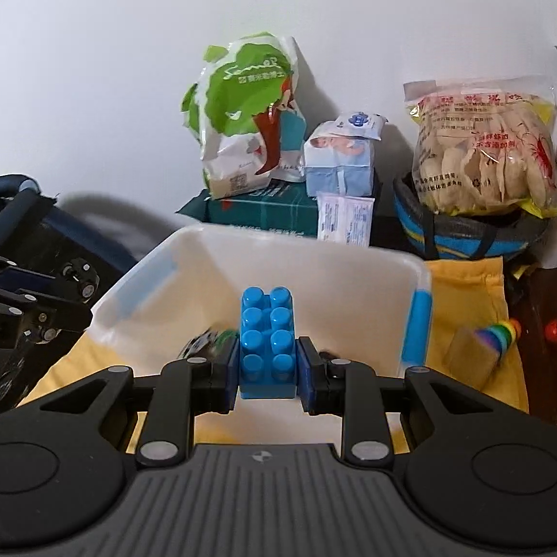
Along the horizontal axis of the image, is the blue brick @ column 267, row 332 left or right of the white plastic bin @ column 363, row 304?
left
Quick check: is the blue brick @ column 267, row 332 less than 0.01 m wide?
no
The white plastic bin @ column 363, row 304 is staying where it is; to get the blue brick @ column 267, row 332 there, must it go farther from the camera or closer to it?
farther
